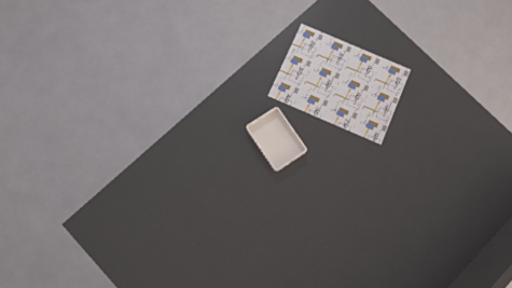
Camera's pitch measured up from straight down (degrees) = 13
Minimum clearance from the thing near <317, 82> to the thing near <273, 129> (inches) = 0.9
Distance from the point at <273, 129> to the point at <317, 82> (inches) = 6.5
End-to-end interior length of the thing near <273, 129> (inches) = 4.8
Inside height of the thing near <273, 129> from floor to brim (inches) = 0.5
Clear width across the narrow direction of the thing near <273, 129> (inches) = 3.3
